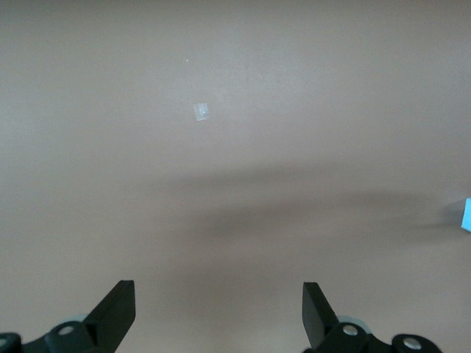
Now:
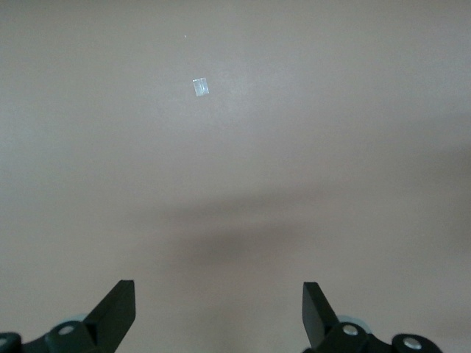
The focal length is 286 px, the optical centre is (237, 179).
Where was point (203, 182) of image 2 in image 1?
[201, 202]
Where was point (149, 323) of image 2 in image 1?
[146, 331]
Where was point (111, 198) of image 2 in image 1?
[112, 215]
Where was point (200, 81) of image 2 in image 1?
[201, 105]
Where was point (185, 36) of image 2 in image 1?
[187, 60]
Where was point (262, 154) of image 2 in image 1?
[260, 178]
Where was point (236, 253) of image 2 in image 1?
[231, 270]
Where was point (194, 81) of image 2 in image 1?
[195, 106]
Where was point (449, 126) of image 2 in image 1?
[448, 157]
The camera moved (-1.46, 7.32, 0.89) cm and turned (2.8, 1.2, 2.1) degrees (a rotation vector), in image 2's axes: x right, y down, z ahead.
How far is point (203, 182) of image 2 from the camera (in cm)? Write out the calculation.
Same point in image 1: (201, 202)
Lens distortion: small
With the camera's turn undone = (201, 202) rotated by (-2.8, -1.2, -2.1) degrees = (196, 218)
Disparity in y = 218 - 182 = 36 px
Pixels from centre = 218 - 179 = 39 px
Depth = (focal length × move down - pixels from centre × move ahead) / disparity = (286 × 7.32 - 39 × 0.89) / 36 = (2093.52 - 34.71) / 36 = 2058.81 / 36 = 57.2 cm
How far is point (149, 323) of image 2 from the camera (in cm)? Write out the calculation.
Same point in image 1: (146, 331)
Lens distortion: small
With the camera's turn undone = (146, 331) rotated by (-2.8, -1.2, -2.1) degrees = (143, 354)
Disparity in y = 354 - 323 = 31 px
Pixels from centre = 354 - 179 = 175 px
Depth = (focal length × move down - pixels from centre × move ahead) / disparity = (286 × 7.32 - 175 × 0.89) / 31 = (2093.52 - 155.75) / 31 = 1937.77 / 31 = 62.5 cm
